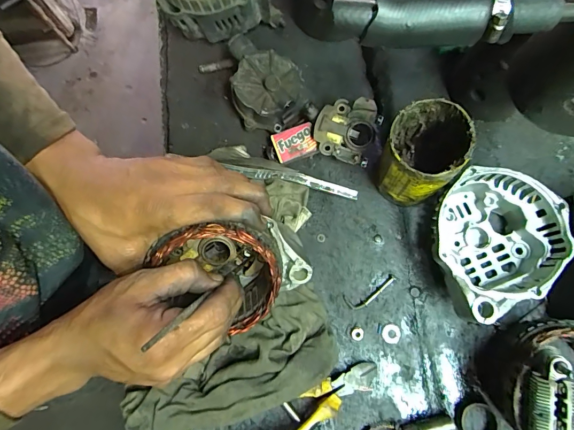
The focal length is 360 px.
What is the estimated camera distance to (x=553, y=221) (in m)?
0.37

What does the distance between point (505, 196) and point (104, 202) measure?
0.39 m

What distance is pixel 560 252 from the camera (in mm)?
357

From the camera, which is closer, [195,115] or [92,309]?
[92,309]

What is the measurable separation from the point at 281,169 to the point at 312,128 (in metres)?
0.06

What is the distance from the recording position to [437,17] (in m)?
0.20

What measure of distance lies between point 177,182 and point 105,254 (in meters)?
0.08

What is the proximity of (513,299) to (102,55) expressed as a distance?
167.1cm

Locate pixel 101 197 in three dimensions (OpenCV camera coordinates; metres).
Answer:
(-0.145, -0.014, 0.284)

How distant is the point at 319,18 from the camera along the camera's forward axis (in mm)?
475

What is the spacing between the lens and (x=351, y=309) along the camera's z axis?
0.40 metres

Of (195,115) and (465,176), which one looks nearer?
(465,176)

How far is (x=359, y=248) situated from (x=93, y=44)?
1.59 m

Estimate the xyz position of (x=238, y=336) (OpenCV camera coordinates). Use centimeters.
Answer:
(-4.8, 12.0, 35.7)

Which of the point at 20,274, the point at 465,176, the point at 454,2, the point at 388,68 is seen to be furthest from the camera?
the point at 388,68

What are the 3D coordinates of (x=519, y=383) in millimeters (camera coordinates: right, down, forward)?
(197, 143, 304)

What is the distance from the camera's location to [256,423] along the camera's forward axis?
0.38 metres

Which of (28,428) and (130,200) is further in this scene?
(28,428)

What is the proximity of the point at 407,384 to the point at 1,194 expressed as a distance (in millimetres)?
402

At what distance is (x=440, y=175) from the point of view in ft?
1.04

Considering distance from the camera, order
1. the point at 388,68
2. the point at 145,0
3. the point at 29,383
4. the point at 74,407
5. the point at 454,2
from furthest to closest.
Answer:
the point at 145,0, the point at 74,407, the point at 388,68, the point at 29,383, the point at 454,2

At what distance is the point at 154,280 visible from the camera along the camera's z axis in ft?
0.88

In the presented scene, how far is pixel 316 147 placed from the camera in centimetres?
43.4
